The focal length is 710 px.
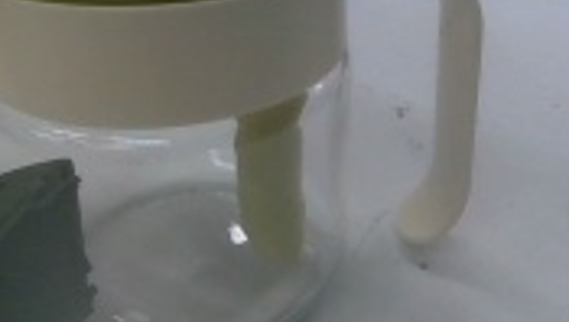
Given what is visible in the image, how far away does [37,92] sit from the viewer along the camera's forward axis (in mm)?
132

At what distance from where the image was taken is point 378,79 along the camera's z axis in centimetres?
29.2

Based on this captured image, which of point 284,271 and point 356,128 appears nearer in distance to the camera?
point 284,271

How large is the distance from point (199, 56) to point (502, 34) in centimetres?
24.0

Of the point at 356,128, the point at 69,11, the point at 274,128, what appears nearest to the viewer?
the point at 69,11

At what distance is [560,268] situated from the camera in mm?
197

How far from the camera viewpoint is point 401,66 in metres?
0.30

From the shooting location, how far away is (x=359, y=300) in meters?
0.19

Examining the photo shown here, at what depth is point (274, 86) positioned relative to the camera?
137 millimetres

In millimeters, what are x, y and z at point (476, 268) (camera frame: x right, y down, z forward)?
(55, 30, 198)

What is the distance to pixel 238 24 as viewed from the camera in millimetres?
127

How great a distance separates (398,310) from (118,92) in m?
0.10

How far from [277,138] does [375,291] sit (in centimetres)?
6.1

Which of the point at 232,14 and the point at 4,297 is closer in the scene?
the point at 4,297

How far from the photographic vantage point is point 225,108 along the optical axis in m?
0.13

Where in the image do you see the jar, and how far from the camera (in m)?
(177, 76), 0.128 m

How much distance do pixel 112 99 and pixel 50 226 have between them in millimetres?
55

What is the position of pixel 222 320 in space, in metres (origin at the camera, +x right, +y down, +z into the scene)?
(-0.015, 0.041, 0.184)
